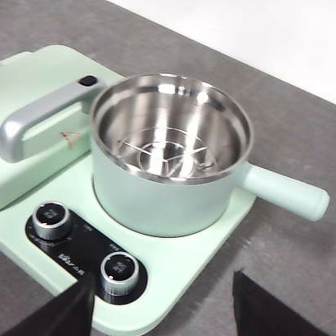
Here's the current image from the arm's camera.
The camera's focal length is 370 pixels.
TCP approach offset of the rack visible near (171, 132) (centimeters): 30
